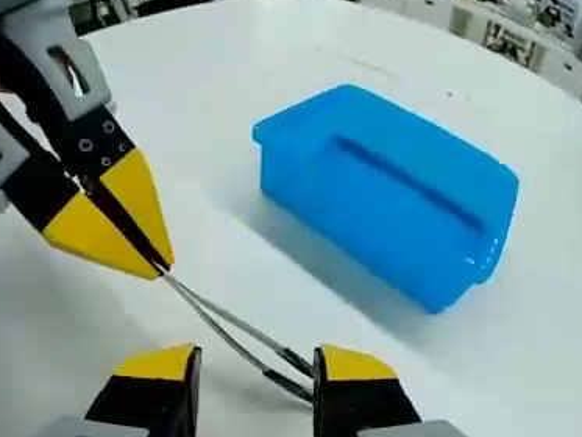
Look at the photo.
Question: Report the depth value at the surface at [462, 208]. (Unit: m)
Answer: Approx. 0.242 m

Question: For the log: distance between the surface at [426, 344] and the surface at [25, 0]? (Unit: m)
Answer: Approx. 0.257 m

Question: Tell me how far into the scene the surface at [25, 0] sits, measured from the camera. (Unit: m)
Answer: Approx. 0.074 m

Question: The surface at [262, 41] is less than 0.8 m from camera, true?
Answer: Yes

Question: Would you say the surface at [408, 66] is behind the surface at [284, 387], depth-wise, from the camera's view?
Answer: Yes

